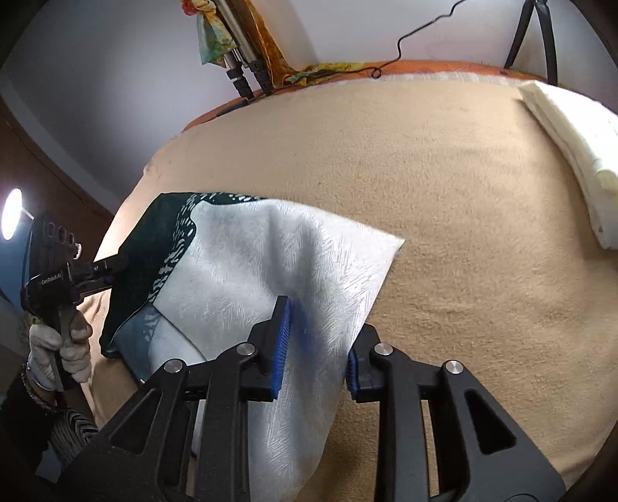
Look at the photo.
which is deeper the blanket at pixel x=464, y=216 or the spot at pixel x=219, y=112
That's the spot at pixel x=219, y=112.

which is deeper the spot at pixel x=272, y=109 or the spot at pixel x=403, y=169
That's the spot at pixel x=272, y=109.

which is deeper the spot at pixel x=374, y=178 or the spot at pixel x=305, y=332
That's the spot at pixel x=374, y=178.

